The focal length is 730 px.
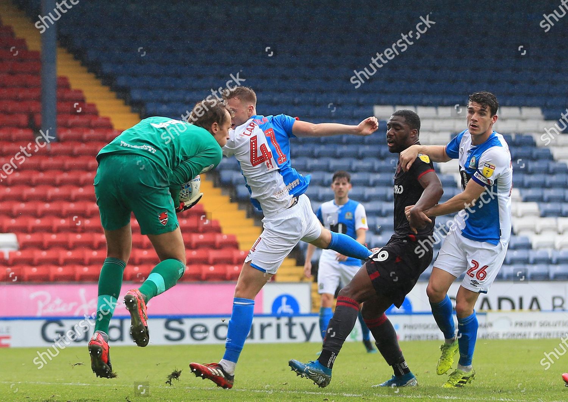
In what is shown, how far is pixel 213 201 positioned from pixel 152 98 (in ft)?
10.2

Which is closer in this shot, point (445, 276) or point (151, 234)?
point (151, 234)

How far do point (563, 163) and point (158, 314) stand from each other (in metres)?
10.6

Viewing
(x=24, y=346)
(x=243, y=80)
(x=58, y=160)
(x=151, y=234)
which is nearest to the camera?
(x=151, y=234)

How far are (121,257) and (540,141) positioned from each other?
1497cm

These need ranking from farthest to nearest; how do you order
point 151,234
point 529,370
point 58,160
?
1. point 58,160
2. point 529,370
3. point 151,234

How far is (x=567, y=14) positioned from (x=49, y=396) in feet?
63.1

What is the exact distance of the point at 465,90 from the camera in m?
18.5

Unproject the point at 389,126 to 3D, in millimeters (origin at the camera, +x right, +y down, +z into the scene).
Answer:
(801, -561, 5520)

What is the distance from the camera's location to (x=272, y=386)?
562 cm

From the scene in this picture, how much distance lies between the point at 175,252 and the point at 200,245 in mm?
9253

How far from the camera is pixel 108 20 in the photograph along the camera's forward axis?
18.2 m

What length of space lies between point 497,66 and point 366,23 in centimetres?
365

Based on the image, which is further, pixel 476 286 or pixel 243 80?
pixel 243 80

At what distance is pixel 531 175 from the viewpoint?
1684 cm

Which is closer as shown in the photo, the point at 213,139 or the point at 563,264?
the point at 213,139

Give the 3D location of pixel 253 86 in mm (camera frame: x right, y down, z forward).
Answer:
(-717, -2737, 17359)

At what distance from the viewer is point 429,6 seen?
66.9 feet

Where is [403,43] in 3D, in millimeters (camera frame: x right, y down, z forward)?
(3135, -4138, 19125)

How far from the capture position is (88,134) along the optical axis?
15.4 m

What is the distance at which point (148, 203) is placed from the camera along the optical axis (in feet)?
14.4

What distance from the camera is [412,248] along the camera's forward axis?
17.2 ft

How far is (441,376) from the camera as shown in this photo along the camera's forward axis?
6430 millimetres
